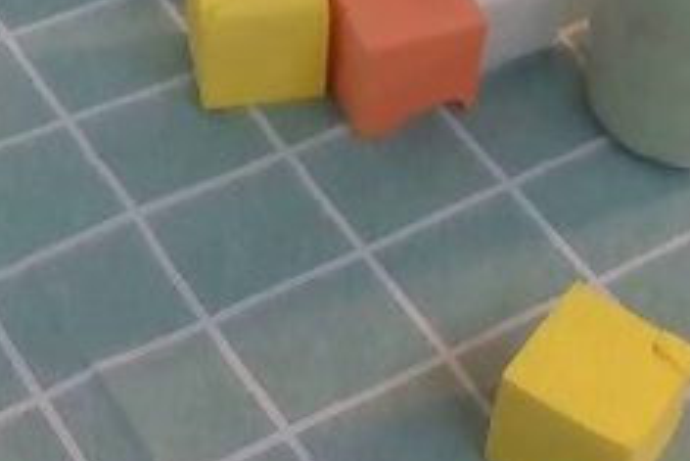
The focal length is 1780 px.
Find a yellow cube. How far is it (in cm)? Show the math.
Pixel: (591, 397)
Opposite edges: (515, 361), (663, 446)
Span in the image = √((663 - 515)² + (446 - 361)²) = 171 px
Physical span ≈ 3.9 cm
Distance = focal length · physical span / span in the image = 1780 · 3.9 / 171 = 40.6 cm
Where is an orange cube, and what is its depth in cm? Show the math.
Pixel: (409, 19)
Opposite edges: (330, 53), (484, 18)
Span in the image = √((484 - 330)² + (53 - 18)²) = 158 px
Physical span ≈ 4.3 cm
Distance = focal length · physical span / span in the image = 1780 · 4.3 / 158 = 48.4 cm
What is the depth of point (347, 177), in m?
0.491
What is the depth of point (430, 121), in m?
0.505
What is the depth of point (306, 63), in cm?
49.7
